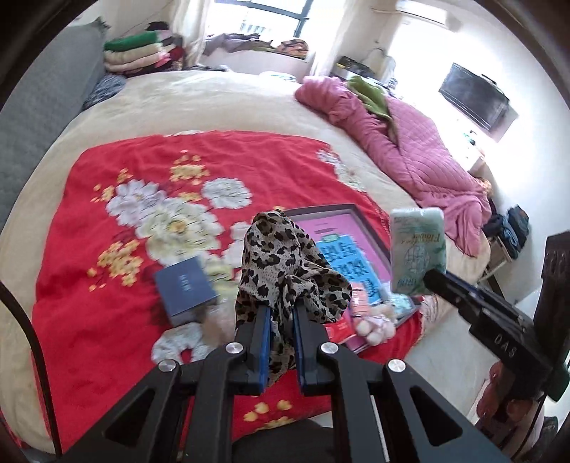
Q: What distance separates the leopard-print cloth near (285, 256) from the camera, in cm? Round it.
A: 12
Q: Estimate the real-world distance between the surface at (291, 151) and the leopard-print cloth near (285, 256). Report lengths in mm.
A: 590
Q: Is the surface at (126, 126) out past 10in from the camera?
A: yes
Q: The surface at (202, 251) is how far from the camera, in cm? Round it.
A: 37
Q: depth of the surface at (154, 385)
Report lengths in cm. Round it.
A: 5
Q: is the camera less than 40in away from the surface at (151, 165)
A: yes
